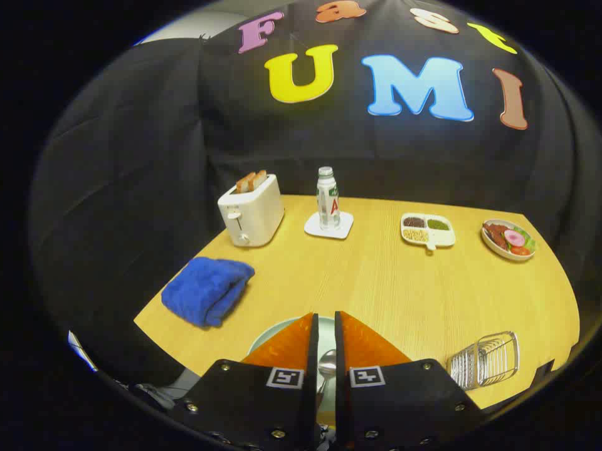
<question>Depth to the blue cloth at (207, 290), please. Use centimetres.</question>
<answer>approximately 35.5 cm</answer>
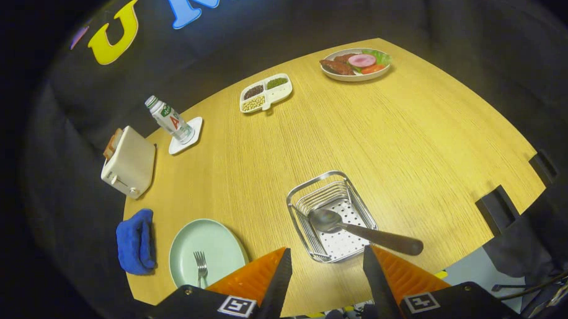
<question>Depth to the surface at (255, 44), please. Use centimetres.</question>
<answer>approximately 63.9 cm</answer>
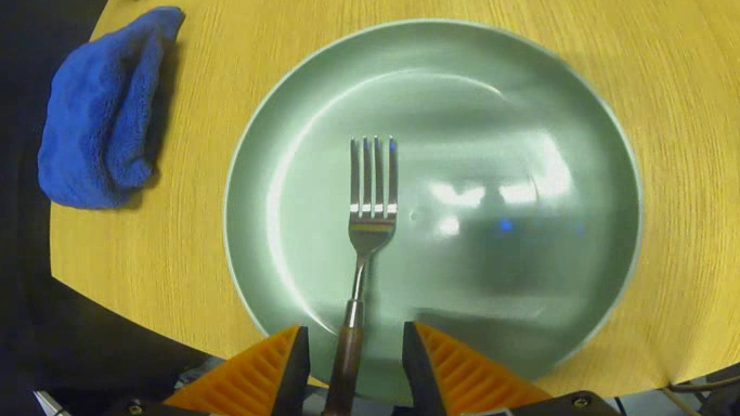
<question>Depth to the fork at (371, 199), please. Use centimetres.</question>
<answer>approximately 17.8 cm</answer>
